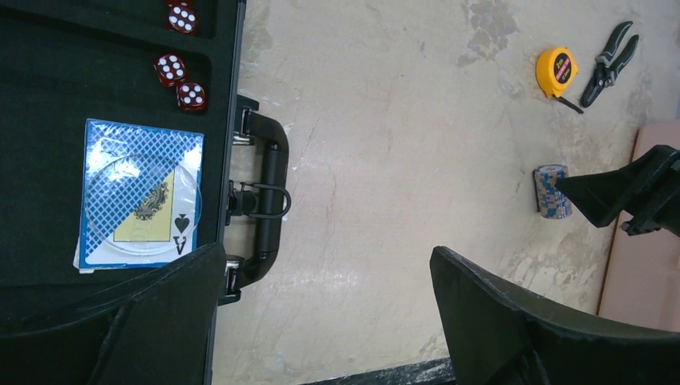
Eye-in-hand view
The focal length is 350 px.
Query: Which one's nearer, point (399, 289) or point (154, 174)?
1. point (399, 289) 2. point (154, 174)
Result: 2. point (154, 174)
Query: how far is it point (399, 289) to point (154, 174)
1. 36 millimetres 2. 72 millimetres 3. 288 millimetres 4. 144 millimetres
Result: 3. 288 millimetres
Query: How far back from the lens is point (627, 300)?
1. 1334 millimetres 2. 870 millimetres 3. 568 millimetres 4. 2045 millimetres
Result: 3. 568 millimetres
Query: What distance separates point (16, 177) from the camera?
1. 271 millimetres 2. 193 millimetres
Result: 2. 193 millimetres
